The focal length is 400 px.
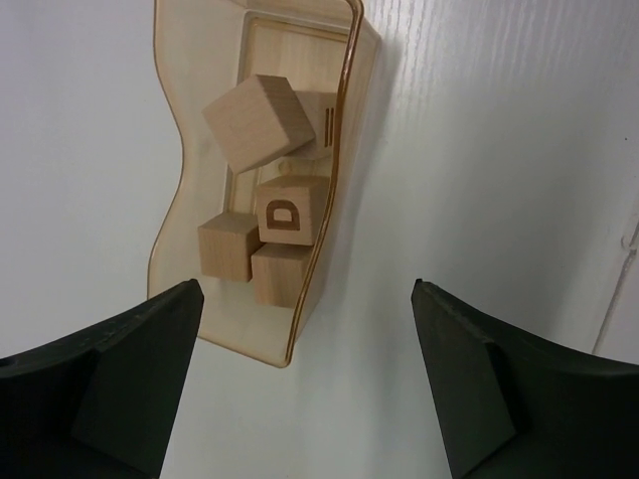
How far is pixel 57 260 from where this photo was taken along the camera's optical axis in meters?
0.302

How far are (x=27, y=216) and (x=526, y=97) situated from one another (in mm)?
340

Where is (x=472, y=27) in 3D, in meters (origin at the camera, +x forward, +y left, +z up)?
(0.175, -0.069, 0.095)

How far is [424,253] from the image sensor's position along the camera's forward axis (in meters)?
0.216

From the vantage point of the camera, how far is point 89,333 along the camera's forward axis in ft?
0.309

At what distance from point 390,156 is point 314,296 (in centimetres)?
9.0

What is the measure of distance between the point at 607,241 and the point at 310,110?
154 millimetres

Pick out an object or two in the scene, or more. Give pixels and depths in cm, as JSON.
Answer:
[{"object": "shallow tray", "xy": [199, 164], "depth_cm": 23.9}, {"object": "wood blocks", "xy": [282, 215], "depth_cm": 19.9}]

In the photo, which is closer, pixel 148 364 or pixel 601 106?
pixel 148 364

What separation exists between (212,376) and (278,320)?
0.084m

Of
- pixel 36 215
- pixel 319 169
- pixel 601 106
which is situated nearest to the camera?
pixel 601 106

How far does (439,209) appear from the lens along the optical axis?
20.6 cm

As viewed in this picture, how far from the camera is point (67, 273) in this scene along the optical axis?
0.304m

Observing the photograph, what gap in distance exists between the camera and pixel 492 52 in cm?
17.6

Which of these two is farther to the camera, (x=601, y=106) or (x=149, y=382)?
(x=601, y=106)

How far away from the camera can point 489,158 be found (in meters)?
0.191

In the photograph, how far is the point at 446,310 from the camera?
4.38 inches

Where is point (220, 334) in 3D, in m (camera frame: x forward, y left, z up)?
(0.267, 0.067, -0.065)
